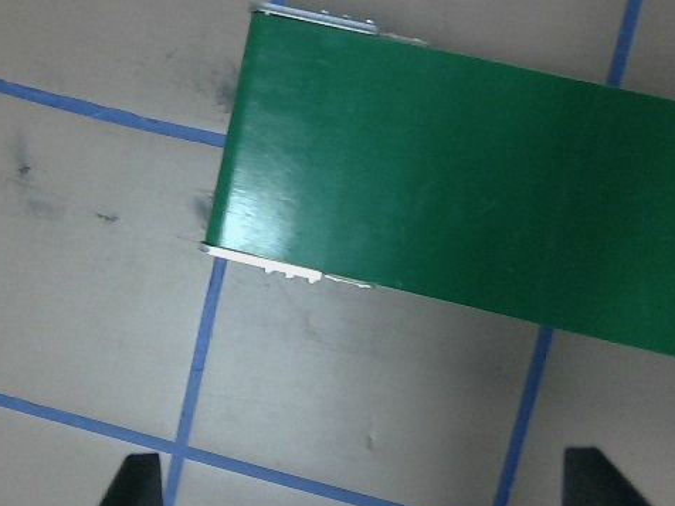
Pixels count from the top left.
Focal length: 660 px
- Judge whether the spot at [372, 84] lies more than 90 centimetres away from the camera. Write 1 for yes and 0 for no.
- 0
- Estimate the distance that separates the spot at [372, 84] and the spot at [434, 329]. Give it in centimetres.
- 19 centimetres.
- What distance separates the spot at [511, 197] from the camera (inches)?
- 16 inches.
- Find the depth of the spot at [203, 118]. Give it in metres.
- 0.48 metres.
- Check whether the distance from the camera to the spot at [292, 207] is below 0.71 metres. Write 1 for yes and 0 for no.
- 1
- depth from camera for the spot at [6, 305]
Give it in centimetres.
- 50 centimetres.
